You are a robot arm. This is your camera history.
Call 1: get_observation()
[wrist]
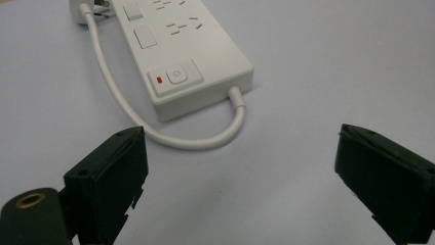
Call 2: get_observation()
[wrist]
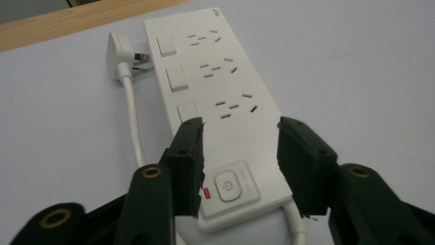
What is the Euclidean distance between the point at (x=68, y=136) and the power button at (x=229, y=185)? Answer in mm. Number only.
146

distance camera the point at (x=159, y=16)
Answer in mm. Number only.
284

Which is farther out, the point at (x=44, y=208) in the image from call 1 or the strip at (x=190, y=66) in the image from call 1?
strip at (x=190, y=66) in the image from call 1

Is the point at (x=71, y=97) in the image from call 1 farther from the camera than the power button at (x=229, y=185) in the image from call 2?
yes

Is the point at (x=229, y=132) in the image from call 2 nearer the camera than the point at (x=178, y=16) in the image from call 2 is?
yes

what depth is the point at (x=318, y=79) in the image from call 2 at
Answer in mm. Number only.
229

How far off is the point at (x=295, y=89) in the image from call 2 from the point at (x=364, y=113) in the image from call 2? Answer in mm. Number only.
67

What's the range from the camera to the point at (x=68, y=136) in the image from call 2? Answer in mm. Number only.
189

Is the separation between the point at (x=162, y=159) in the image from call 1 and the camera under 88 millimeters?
no

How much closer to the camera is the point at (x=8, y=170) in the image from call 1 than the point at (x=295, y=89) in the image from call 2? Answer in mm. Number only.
62

